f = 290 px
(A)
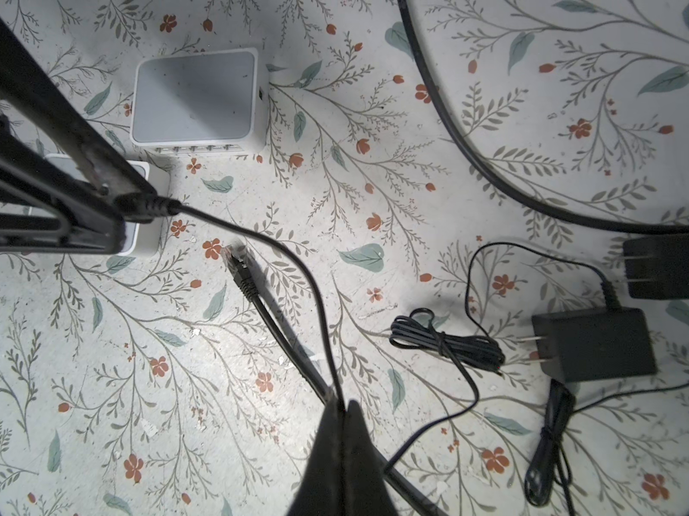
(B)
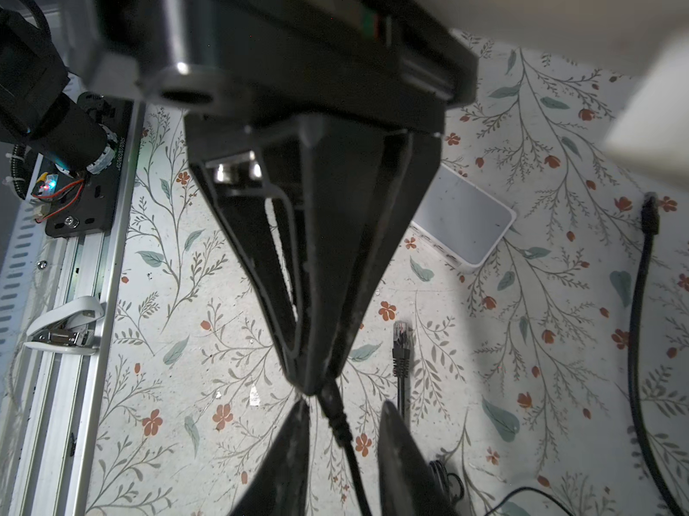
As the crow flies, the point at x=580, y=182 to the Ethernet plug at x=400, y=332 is 24.1 cm.
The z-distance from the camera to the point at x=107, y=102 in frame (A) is 25.9 cm.
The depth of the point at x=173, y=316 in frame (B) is 28.9 cm.
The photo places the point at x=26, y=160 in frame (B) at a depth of 35.3 cm.
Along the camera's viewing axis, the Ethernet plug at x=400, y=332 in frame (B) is 25.9 cm out.
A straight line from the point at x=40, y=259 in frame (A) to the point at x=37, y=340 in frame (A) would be 6.5 cm long.
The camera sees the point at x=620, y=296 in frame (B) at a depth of 26.3 cm.
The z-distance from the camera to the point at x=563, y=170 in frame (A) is 19.8 cm.
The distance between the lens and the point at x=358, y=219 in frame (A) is 21.7 cm.
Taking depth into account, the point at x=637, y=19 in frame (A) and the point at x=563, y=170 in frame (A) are 11.2 cm apart.
